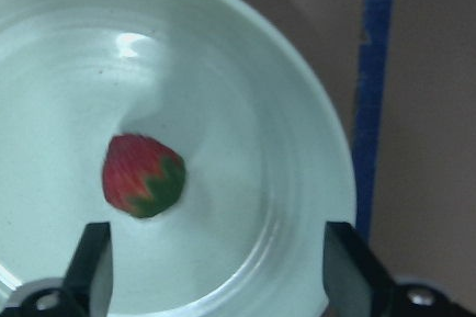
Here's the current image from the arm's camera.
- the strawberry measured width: 3.2 cm.
